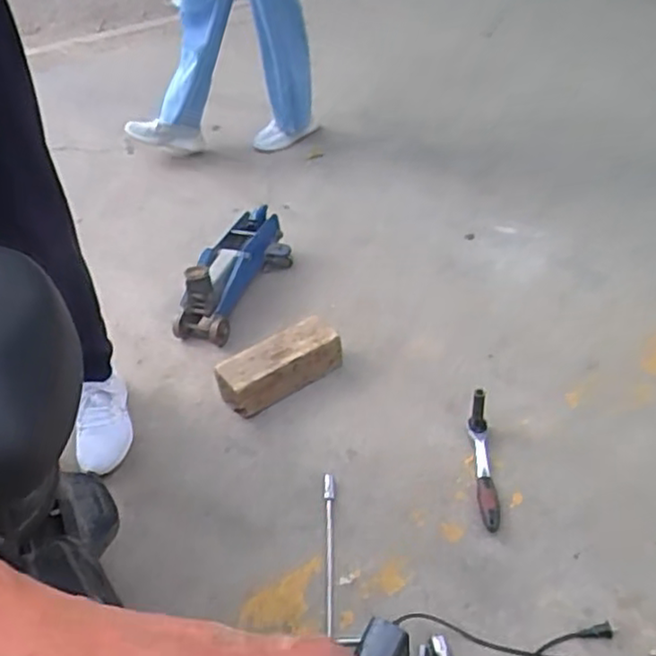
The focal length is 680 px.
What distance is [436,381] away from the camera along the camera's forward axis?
1369mm

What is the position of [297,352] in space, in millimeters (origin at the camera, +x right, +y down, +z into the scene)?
(-60, 48, 1332)

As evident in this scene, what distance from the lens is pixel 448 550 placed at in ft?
3.581

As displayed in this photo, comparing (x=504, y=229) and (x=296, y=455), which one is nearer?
(x=296, y=455)

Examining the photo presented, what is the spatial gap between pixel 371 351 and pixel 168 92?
49.07 inches

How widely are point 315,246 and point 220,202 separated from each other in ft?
1.329

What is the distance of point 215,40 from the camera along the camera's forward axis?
1.936m

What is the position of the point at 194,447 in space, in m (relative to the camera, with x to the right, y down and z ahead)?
(-0.252, 0.225, 1.285)

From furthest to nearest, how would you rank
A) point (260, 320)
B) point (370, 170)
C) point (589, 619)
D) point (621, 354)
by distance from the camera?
point (370, 170), point (260, 320), point (621, 354), point (589, 619)

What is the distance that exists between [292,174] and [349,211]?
14.27 inches

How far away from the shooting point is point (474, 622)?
993 millimetres

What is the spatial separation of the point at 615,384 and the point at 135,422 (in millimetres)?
942

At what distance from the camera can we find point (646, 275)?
1524 mm

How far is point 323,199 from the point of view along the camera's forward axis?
189.9cm

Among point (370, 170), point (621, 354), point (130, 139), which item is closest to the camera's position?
point (621, 354)

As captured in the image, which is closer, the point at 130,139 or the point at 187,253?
the point at 187,253

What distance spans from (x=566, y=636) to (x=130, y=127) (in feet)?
5.983

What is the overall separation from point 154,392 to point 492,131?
113.6cm

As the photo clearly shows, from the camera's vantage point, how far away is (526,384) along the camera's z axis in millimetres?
1318

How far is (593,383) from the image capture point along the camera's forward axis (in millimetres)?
1326

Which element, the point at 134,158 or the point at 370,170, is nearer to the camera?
the point at 370,170

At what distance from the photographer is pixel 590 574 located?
103.6cm

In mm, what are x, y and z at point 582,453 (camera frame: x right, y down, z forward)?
(451, 223, 1211)
